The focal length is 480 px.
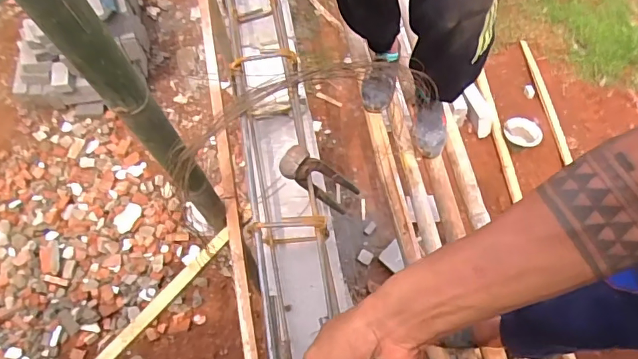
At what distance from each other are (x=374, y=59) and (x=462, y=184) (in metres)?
0.444

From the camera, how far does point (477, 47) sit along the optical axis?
1.029m

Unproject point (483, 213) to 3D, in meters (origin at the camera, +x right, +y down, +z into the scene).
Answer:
(0.446, 0.092, 1.303)

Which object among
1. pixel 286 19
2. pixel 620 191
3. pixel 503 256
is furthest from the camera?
pixel 286 19

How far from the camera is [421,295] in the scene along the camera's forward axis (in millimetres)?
361

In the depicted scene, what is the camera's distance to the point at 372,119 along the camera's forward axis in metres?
1.435

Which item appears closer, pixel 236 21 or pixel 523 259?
pixel 523 259

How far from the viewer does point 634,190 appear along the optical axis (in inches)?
12.04

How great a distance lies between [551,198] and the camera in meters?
0.331

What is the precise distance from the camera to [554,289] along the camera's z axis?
336 millimetres

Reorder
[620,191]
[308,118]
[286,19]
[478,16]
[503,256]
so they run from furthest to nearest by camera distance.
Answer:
[478,16], [286,19], [308,118], [503,256], [620,191]

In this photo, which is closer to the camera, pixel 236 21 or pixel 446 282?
pixel 446 282

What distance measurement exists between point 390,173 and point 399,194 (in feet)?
0.220

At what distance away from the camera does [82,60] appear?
0.649 metres

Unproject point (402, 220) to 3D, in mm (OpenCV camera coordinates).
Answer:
(232, 114, 1334)

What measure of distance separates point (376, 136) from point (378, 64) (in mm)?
216

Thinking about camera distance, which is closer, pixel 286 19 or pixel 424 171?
pixel 286 19

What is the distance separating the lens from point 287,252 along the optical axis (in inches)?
24.81

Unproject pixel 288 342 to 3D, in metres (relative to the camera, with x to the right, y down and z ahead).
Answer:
(-0.036, 0.192, 0.564)

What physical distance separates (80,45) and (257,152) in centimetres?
26.7

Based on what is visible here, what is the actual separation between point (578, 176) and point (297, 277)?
381 millimetres

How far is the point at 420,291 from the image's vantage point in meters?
0.362

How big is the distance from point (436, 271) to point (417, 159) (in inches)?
39.36
